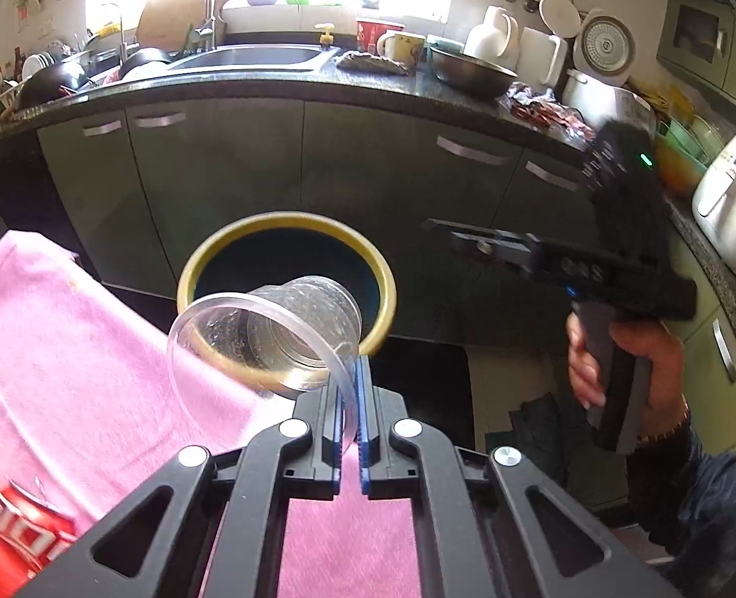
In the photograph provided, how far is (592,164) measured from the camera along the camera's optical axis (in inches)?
6.73

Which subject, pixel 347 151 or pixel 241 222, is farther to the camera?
pixel 347 151

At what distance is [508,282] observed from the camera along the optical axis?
79.5 cm

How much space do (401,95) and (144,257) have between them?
0.833 meters

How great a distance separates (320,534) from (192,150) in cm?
66.6

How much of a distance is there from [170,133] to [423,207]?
54.5cm

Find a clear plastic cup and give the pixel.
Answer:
(267,342)

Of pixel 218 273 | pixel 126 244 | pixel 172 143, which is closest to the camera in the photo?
pixel 218 273

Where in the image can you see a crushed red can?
[23, 540]

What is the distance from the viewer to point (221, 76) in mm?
423

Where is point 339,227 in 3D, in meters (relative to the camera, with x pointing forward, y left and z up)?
(0.391, 0.035, 0.089)

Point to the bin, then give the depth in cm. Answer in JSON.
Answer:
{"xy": [387, 280], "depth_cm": 34.7}

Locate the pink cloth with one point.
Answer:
[65, 342]

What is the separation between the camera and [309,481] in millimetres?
67

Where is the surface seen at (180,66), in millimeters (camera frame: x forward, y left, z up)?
(556, 475, 602)

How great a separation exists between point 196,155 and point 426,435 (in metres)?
0.670

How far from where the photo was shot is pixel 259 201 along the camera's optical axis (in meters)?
0.629

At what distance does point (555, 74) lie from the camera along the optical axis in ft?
2.009

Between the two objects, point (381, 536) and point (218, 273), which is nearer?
point (381, 536)

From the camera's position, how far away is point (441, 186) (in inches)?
22.84

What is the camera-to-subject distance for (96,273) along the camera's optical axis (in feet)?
2.848
